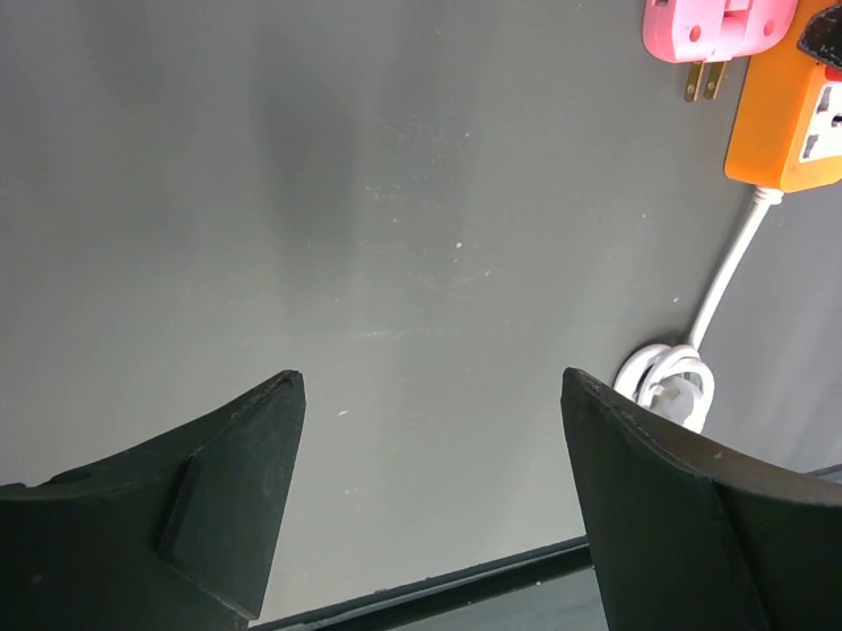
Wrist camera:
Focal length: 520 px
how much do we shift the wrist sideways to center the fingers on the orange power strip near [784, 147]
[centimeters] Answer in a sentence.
The TCP must translate sideways to align with the orange power strip near [784, 147], by 15.4cm right.

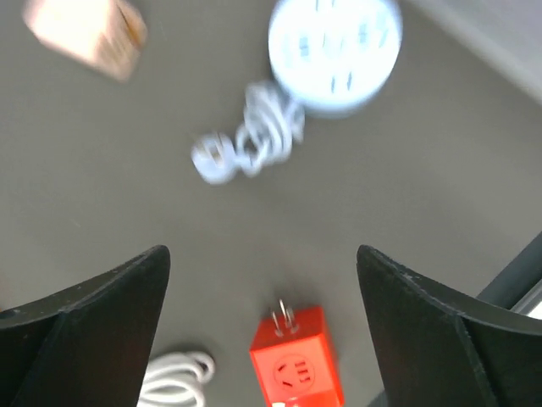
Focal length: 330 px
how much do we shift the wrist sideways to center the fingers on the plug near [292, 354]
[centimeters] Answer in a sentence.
The TCP must translate sideways to align with the plug near [292, 354], by 2.0cm right.

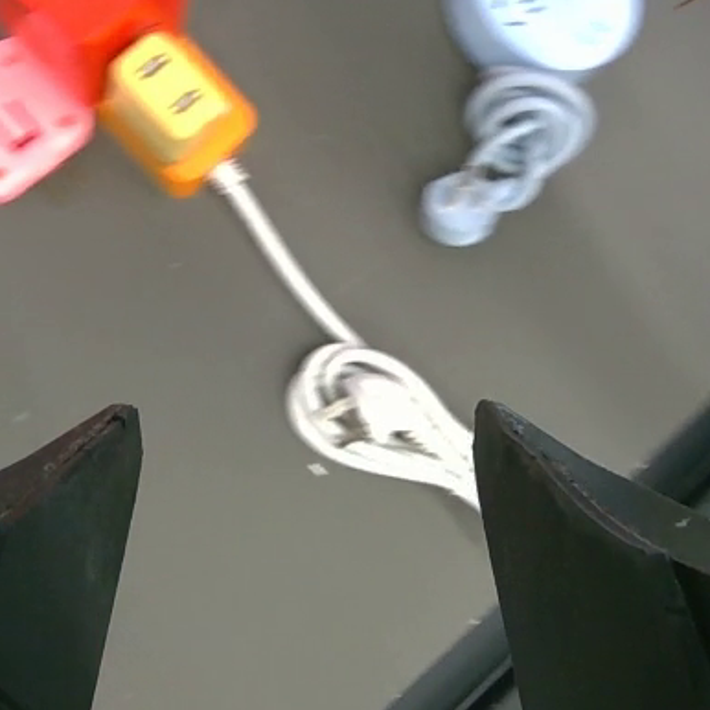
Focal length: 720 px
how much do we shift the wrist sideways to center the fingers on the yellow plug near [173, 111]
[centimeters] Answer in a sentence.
The TCP must translate sideways to align with the yellow plug near [173, 111], by 5.1cm left.

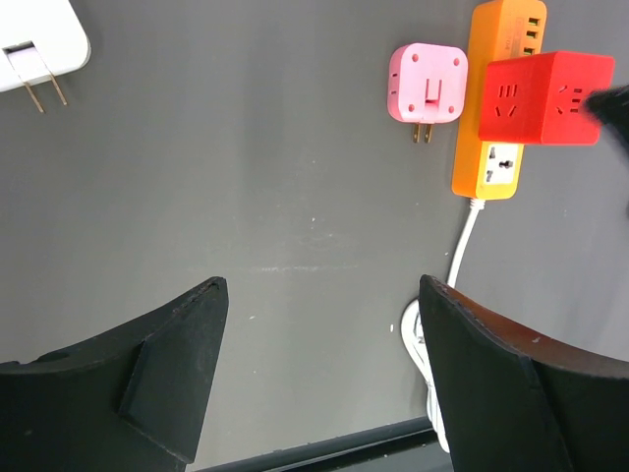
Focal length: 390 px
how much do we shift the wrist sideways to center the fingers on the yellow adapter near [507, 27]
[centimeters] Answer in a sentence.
The TCP must translate sideways to align with the yellow adapter near [507, 27], by 14.2cm right.

